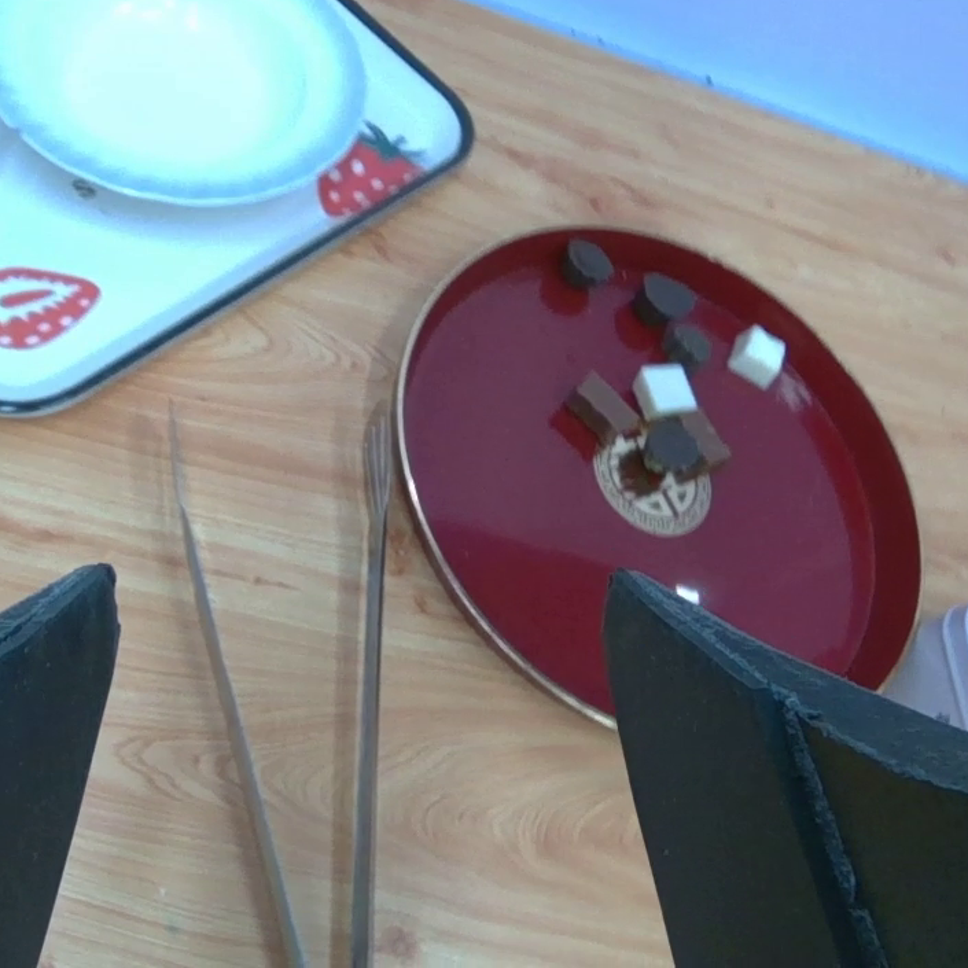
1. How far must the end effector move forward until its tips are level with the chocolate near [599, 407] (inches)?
9.8 in
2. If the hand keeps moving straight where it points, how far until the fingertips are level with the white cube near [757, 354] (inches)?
12.3 in
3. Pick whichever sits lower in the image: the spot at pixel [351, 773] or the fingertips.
The spot at pixel [351, 773]
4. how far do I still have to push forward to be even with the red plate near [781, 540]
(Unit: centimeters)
20.8 cm
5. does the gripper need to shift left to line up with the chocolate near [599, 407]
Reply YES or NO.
NO
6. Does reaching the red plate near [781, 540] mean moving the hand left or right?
Right
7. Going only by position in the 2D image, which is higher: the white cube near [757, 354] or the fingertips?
The white cube near [757, 354]
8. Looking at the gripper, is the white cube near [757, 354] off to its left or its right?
Right
